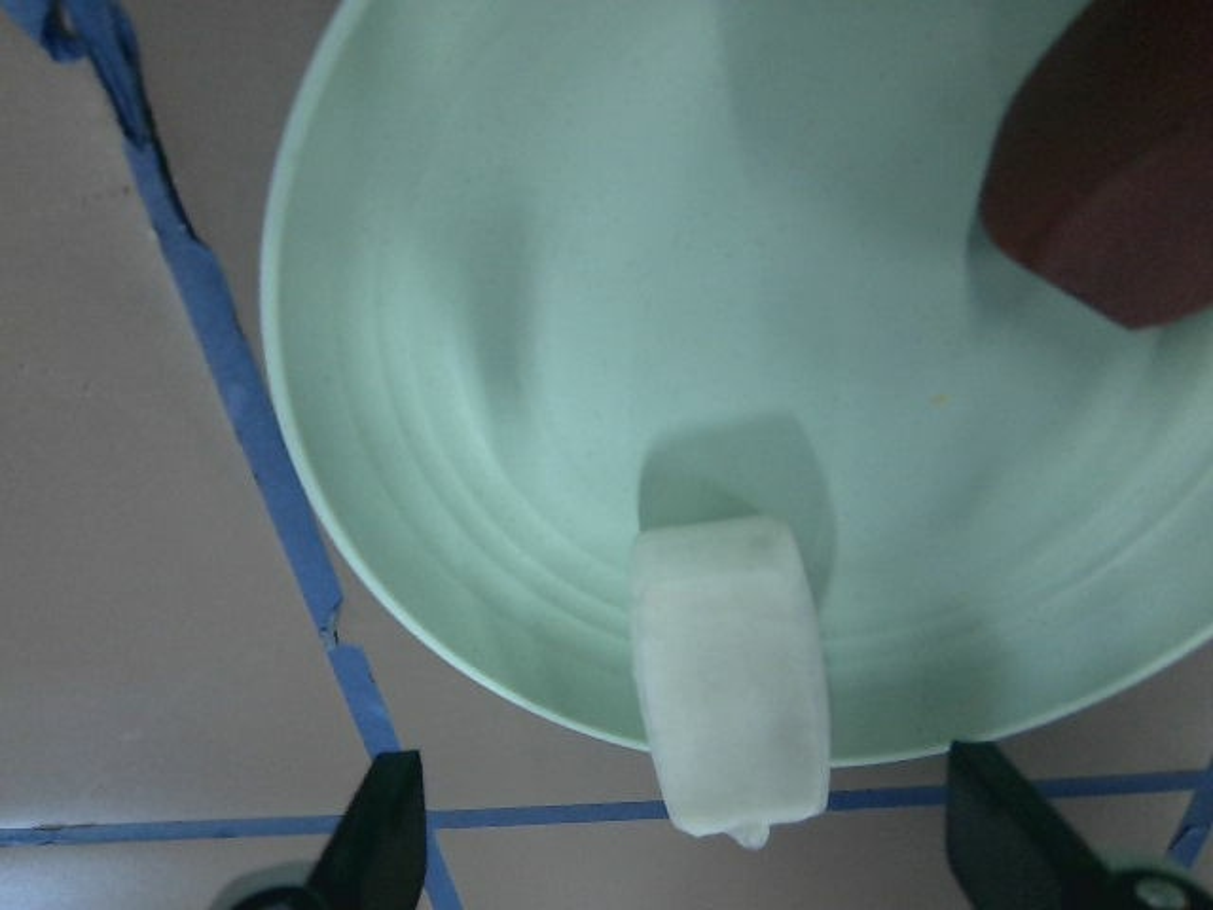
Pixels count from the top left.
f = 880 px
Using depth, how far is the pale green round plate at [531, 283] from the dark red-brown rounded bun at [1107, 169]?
8.8 centimetres
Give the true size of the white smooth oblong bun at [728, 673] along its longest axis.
6.6 centimetres
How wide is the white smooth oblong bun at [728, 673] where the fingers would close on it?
3.6 centimetres
